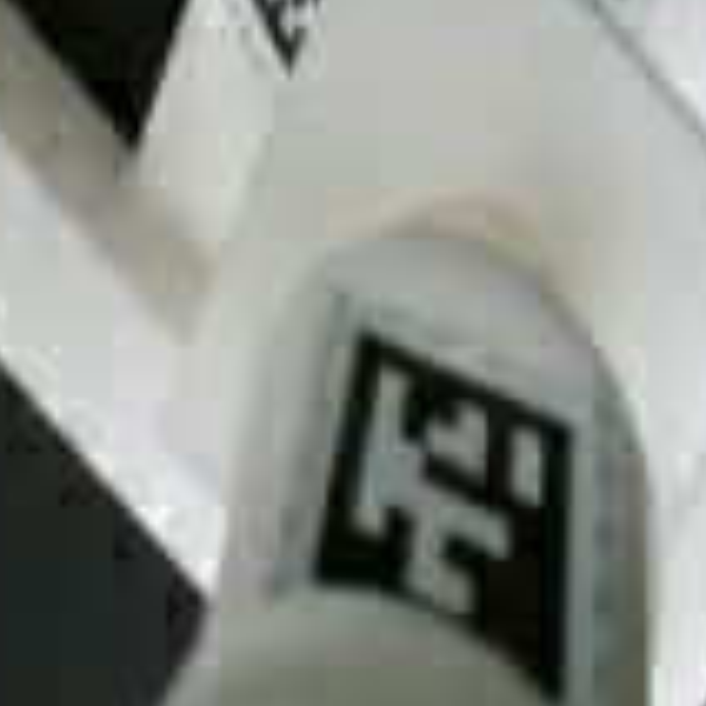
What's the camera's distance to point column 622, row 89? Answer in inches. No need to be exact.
5 inches
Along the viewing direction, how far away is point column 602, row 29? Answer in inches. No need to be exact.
5 inches
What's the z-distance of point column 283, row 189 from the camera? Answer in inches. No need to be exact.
5 inches
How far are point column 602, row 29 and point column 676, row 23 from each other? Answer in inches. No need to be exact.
2 inches
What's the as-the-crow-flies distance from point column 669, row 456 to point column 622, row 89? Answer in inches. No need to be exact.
1 inch
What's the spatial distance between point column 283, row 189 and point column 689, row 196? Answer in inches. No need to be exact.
2 inches
